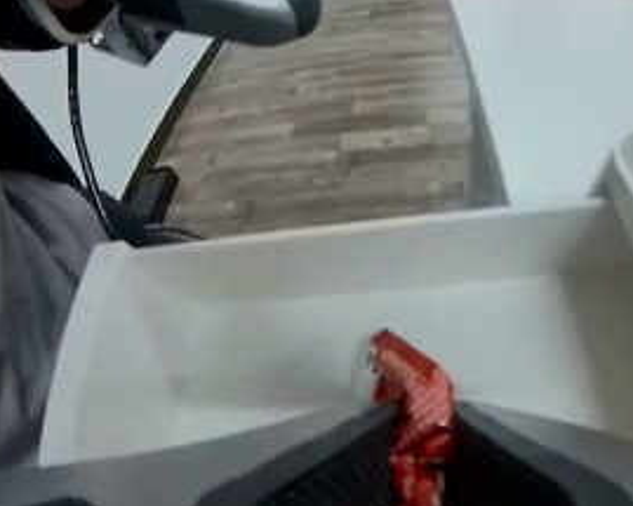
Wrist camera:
Q1. Estimate depth: the spot at x=154, y=38.
A1. Roughly 0.19 metres from the viewpoint.

Q2. What is the depth value of the spot at x=290, y=191?
A2. 1.27 metres or so.

Q3. Please verify whether the lens is less than 0.09 metres from the spot at x=603, y=67. Write 1 for yes and 0 for no.
A3. 0

Q4. Give me the range from the camera to the spot at x=342, y=128.
A4. It's roughly 1.36 metres from the lens.

